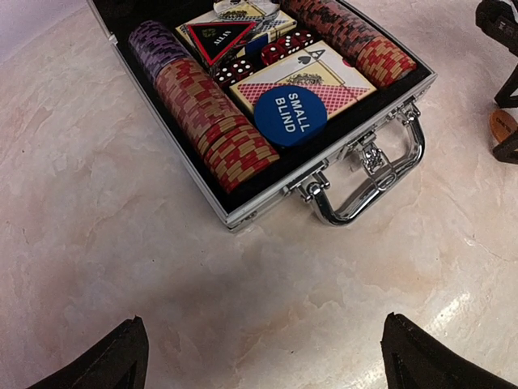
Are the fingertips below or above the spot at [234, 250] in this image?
Below.
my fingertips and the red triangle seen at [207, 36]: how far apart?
Around 213 mm.
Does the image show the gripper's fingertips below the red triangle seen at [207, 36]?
Yes.
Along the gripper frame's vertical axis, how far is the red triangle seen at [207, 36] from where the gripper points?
112 mm up.
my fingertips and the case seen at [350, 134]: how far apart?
Around 131 mm.
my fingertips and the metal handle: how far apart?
Around 136 mm.
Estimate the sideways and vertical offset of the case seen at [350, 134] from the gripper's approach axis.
56 mm right, 46 mm up.
